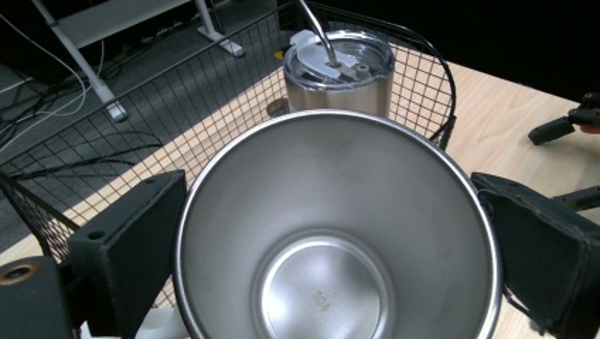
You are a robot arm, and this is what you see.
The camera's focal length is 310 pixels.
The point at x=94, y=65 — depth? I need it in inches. 69.4 inches
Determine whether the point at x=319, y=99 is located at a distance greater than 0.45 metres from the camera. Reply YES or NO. NO
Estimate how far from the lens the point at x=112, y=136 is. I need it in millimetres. 1464 millimetres
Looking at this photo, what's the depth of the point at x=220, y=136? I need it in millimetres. 459 millimetres
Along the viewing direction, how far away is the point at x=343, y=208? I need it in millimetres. 114 millimetres
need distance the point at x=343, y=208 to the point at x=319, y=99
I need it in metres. 0.126 metres
